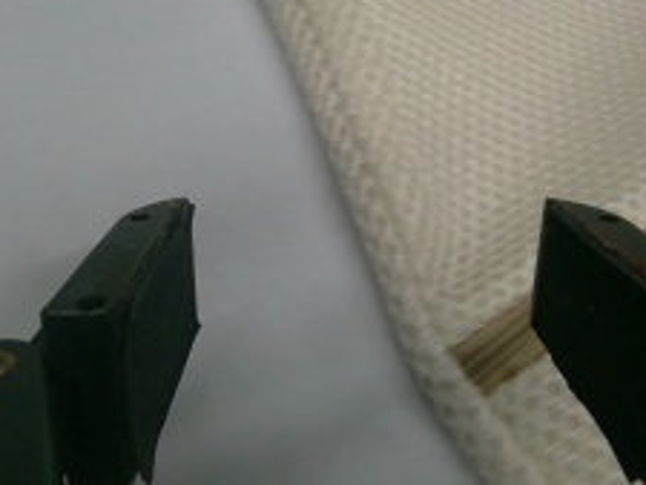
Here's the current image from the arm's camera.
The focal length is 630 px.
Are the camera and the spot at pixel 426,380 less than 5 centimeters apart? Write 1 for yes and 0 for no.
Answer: 0
